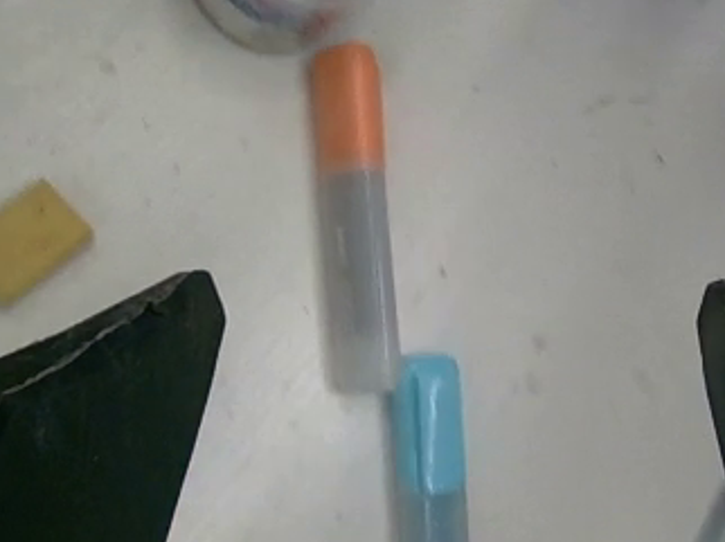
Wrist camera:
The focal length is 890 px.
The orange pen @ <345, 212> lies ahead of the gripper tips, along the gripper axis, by 4 inches.
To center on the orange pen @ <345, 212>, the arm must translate left.
